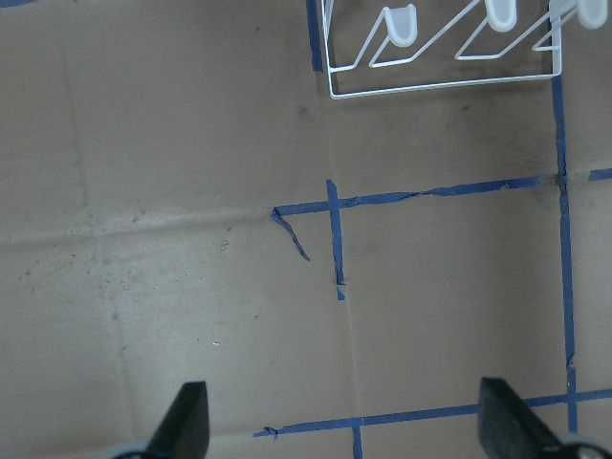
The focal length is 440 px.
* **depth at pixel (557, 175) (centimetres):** 45.9
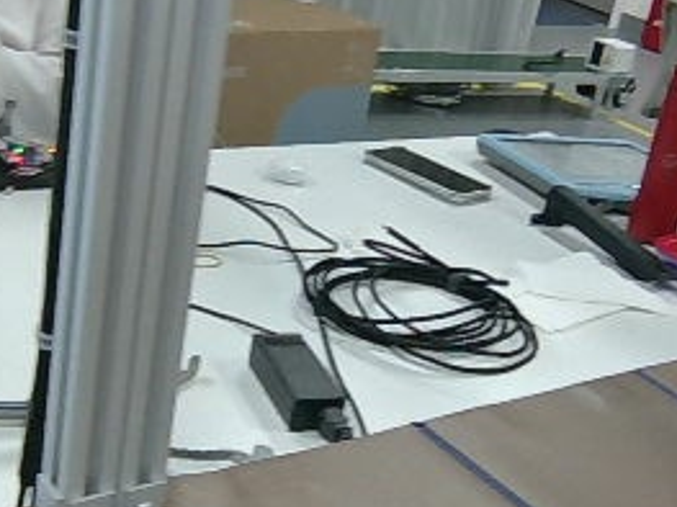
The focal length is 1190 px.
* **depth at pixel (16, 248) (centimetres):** 112.7
